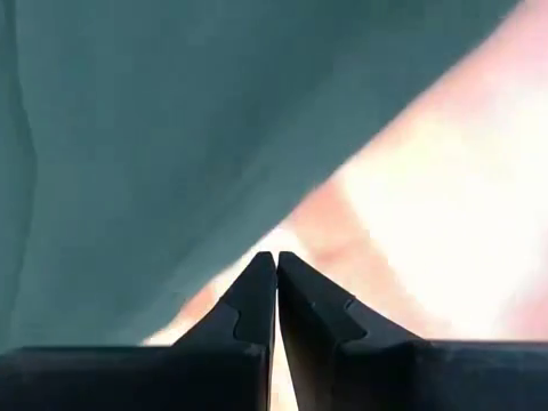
Is pixel (x=266, y=280) in excess of 50 mm from the lens? Return a boolean. true
How much more distant than pixel (x=344, y=319) is pixel (x=440, y=104)? Reply in plain English. Pixel (x=440, y=104) is more remote from the camera than pixel (x=344, y=319) by 123 mm.
How far back from the lens is pixel (x=437, y=309)? Reply in plain English. In camera coordinates, pixel (x=437, y=309) has a depth of 204 mm.
How far away from the viewer does pixel (x=264, y=198) sit? Reply in plain English. The camera sees pixel (x=264, y=198) at a depth of 213 mm.
